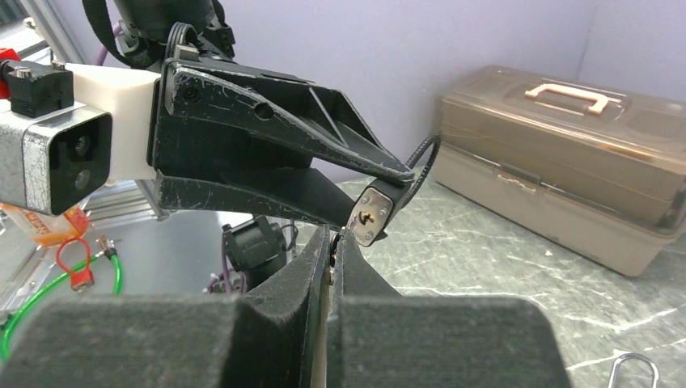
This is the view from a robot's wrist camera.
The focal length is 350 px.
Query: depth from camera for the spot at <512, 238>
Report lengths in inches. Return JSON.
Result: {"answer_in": 25.0}
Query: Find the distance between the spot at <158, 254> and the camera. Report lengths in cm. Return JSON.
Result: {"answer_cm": 71.4}
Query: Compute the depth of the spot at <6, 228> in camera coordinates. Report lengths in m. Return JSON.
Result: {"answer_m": 0.866}
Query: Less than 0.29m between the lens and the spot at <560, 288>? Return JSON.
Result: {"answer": false}
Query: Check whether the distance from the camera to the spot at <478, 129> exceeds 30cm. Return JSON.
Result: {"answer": true}
